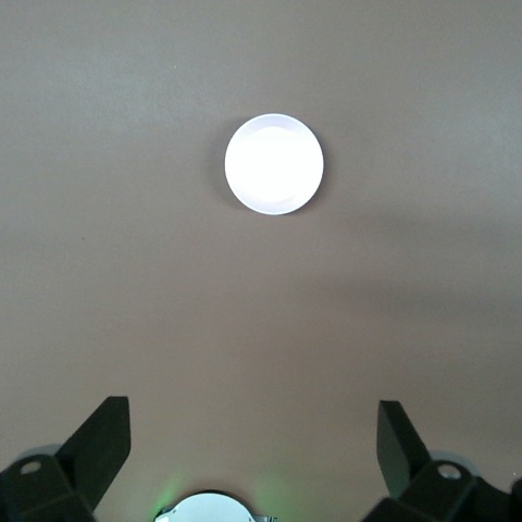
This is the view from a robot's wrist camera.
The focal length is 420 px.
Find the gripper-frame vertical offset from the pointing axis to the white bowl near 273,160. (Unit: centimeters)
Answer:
up 16.5cm
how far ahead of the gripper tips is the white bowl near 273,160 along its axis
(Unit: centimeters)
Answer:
40.1cm
